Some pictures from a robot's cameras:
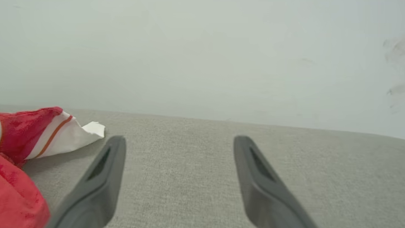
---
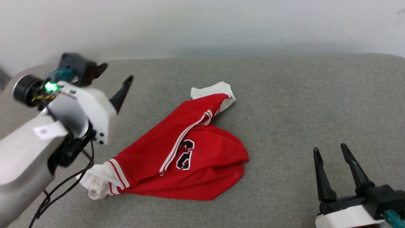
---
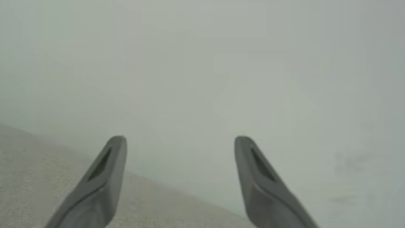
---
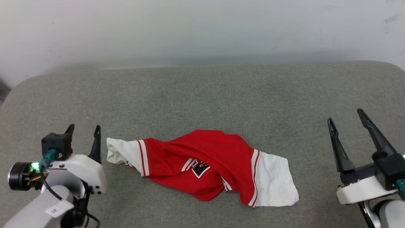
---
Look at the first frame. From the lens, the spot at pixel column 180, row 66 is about 24.9 inches away.
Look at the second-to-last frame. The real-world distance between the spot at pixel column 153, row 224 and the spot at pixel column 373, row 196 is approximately 21.0 inches.
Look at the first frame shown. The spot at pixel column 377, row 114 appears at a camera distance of 25.3 inches.
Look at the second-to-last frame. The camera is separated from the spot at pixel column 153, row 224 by 13.9 inches.
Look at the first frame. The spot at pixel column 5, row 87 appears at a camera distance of 27.2 inches.
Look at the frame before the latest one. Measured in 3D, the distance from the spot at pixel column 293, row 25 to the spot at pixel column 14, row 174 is 21.6 inches.
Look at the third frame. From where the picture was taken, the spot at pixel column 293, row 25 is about 22.1 inches away.
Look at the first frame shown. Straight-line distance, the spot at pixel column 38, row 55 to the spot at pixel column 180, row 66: 14.2 inches.
